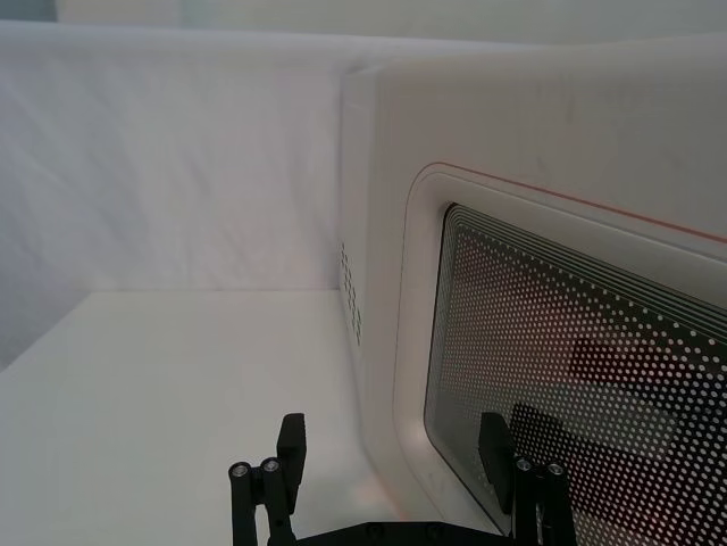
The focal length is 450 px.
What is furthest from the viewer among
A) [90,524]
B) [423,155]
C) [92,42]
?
[92,42]

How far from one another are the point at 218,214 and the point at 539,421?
437mm

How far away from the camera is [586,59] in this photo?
0.112 metres

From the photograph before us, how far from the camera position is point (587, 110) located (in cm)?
11.0

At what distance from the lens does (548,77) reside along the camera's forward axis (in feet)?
0.394

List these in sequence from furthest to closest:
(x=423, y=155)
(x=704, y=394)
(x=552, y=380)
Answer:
(x=423, y=155) > (x=552, y=380) > (x=704, y=394)

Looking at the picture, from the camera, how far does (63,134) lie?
1.505ft

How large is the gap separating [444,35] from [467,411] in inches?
19.77

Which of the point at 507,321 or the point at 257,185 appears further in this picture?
the point at 257,185

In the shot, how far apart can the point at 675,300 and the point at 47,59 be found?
0.546 meters

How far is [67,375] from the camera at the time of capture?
1.220 ft

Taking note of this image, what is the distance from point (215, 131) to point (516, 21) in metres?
0.392

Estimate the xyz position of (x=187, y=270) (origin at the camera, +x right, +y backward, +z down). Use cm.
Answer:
(-21.4, -53.5, -0.4)

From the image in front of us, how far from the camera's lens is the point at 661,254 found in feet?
0.323

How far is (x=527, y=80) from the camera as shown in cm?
12.8

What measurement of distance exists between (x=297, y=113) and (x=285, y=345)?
9.63 inches

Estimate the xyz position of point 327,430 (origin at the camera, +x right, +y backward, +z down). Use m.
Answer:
(-0.029, -0.324, 0.113)

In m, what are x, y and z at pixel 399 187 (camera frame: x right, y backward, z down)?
(0.014, -0.209, -0.040)

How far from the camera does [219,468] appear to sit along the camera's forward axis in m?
0.286

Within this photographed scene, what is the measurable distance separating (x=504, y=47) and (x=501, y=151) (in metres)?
0.426

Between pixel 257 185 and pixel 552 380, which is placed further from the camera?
pixel 257 185

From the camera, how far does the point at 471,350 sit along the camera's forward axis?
0.615 ft

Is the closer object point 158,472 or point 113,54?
point 158,472
